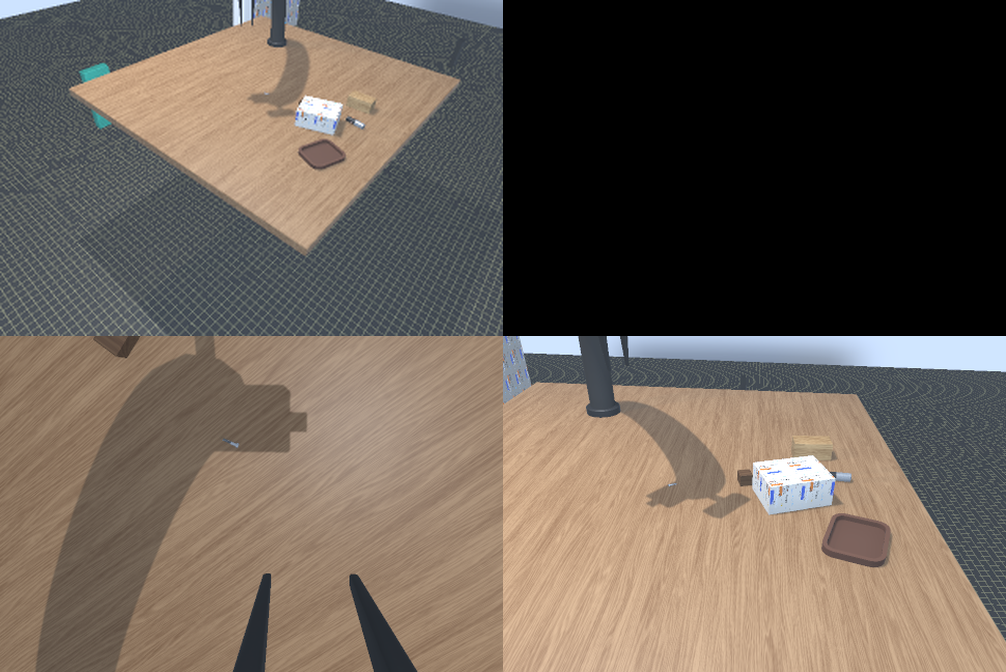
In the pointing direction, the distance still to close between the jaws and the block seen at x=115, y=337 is 23 cm.
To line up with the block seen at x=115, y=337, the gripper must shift left.
